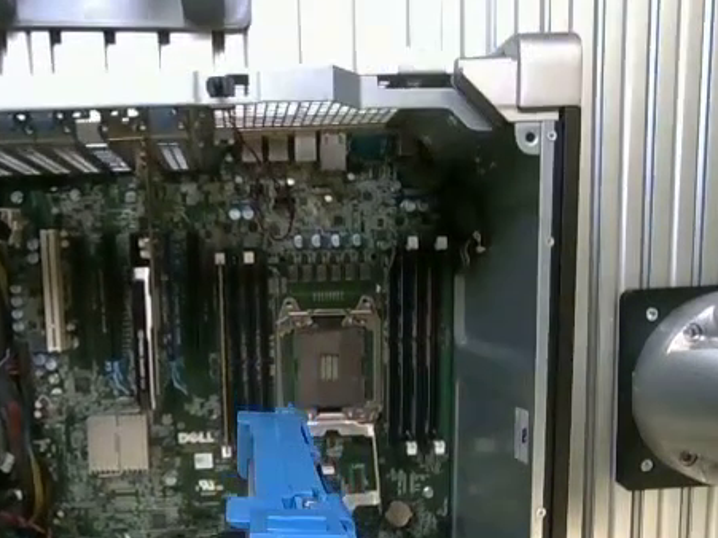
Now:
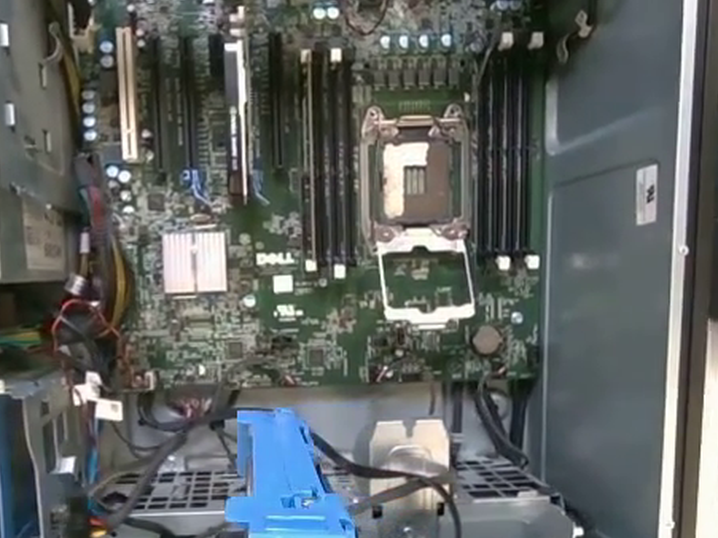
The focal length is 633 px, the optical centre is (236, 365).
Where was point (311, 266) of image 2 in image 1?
[229, 447]
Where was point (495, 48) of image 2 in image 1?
[403, 248]
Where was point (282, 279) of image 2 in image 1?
[203, 456]
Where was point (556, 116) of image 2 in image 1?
[463, 309]
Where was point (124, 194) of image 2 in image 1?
[52, 378]
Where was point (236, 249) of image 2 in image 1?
[158, 428]
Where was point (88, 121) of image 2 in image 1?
[16, 314]
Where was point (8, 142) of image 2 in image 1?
out of view
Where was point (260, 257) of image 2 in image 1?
[181, 436]
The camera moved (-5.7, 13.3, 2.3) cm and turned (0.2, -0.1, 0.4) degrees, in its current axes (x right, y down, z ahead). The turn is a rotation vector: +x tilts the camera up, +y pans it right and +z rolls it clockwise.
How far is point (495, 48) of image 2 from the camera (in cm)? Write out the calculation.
Same point in image 1: (403, 248)
Lens distortion: small
Without the rotation = (403, 248) rotated by (-0.2, 0.1, -0.4) degrees = (403, 249)
Disparity in y = 249 - 48 = 201 px
Pixels from centre = 249 - 365 = -116 px
Depth = (focal length × move down - pixels from centre × move ahead) / disparity = (633 × 13.3 - (-116) × 2.3) / 201 = (8418.9 - (-266.8)) / 201 = 8685.7 / 201 = 43.2 cm
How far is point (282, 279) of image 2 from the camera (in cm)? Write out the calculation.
Same point in image 1: (203, 456)
Lens distortion: small
Without the rotation = (203, 456) rotated by (-0.2, 0.1, -0.4) degrees = (205, 458)
Disparity in y = 458 - 279 = 179 px
Pixels from centre = 458 - 365 = 93 px
Depth = (focal length × move down - pixels from centre × move ahead) / disparity = (633 × 13.3 - 93 × 2.3) / 179 = (8418.9 - 213.9) / 179 = 8205 / 179 = 45.8 cm
